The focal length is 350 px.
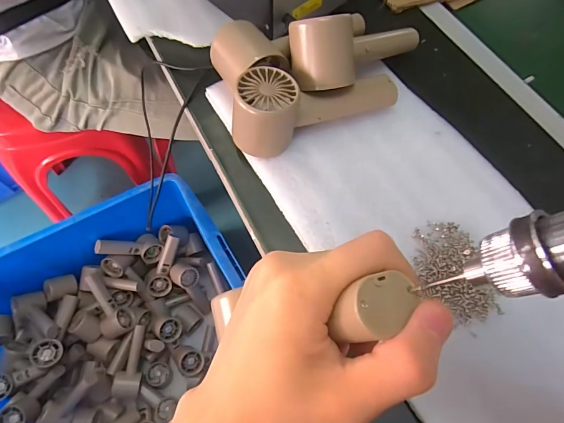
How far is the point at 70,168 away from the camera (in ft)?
3.580

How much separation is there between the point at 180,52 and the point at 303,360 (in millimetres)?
361

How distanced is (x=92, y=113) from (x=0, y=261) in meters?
0.371

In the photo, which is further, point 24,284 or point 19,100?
point 24,284

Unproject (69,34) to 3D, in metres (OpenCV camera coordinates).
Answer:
(-0.352, -0.293, 0.583)

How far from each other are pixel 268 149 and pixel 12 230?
118.7cm

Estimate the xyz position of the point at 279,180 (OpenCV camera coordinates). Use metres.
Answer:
(-0.002, -0.028, 0.318)

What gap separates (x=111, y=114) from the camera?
0.611 m

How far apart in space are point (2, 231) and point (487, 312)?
1.346 m

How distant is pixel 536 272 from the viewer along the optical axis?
10.0 centimetres

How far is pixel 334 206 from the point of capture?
30.5 cm

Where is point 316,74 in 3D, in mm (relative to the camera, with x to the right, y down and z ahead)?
(31, -122, 314)

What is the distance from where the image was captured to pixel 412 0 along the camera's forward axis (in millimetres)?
422

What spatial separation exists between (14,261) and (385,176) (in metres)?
0.782

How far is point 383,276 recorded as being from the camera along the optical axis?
0.142 metres

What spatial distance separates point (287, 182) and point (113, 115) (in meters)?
0.446

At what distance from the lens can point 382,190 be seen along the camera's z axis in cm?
31.3

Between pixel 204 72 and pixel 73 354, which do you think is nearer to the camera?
pixel 204 72

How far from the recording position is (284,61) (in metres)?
0.328

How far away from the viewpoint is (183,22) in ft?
1.285

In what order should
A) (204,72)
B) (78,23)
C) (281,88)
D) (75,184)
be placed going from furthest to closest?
(75,184)
(78,23)
(204,72)
(281,88)

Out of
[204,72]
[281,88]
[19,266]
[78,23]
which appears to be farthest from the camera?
[19,266]

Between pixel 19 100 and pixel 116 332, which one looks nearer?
pixel 19 100
